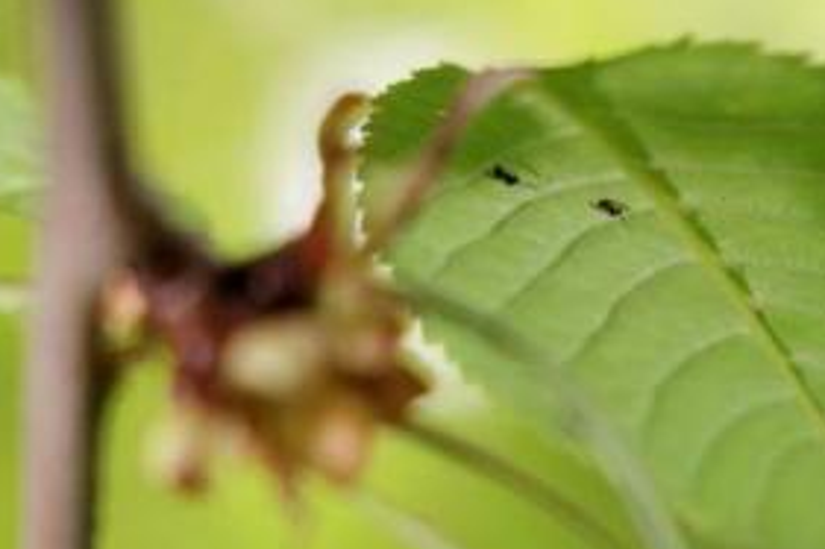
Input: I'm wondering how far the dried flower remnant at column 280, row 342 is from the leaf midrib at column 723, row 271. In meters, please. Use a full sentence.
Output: A straight line from the leaf midrib at column 723, row 271 to the dried flower remnant at column 280, row 342 would be 0.048 m long.
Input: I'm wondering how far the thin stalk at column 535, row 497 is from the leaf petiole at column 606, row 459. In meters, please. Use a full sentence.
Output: A straight line from the leaf petiole at column 606, row 459 to the thin stalk at column 535, row 497 would be 0.006 m long.
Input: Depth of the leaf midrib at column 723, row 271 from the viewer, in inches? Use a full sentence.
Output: In camera coordinates, the leaf midrib at column 723, row 271 has a depth of 10.1 in.
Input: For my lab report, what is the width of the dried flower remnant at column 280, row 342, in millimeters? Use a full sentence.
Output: The span of the dried flower remnant at column 280, row 342 from edge to edge is 16 mm.
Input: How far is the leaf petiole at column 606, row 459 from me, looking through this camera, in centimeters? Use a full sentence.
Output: From where the picture was taken, the leaf petiole at column 606, row 459 is about 23.1 cm away.
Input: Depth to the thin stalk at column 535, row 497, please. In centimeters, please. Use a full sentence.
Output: From the lens, the thin stalk at column 535, row 497 is about 23.5 cm away.
